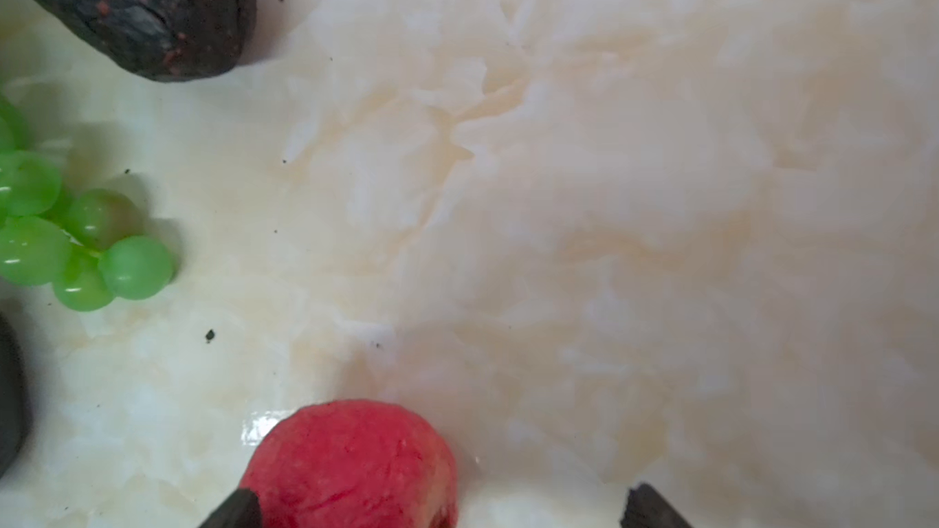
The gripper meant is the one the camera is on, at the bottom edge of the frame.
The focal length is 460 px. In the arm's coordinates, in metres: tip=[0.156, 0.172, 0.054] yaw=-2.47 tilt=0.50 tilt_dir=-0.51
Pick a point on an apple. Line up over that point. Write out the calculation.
Apple: pixel (348, 476)
Spot straight below the gripper: (446, 475)
Offset right in the image ≈ -0.018 m
Offset up in the image ≈ 0.006 m
Image right, in the arm's axes = (cos(yaw), sin(yaw)) = (cos(-2.47), sin(-2.47)) = (-0.783, -0.622)
Image up, in the arm's axes = (-sin(yaw), cos(yaw)) = (0.622, -0.783)
Move = offset right × image right + offset up × image up = -0.018 × (-0.783, -0.622) + 0.006 × (0.622, -0.783) = (0.018, 0.006) m
Goal = tip + move = (0.156, 0.172) + (0.018, 0.006) = (0.174, 0.178) m
Length of the move = √(0.018² + 0.006²) = 0.019 m
Already lined up (within 0.02 m)? 0.019 < 0.02, so yes
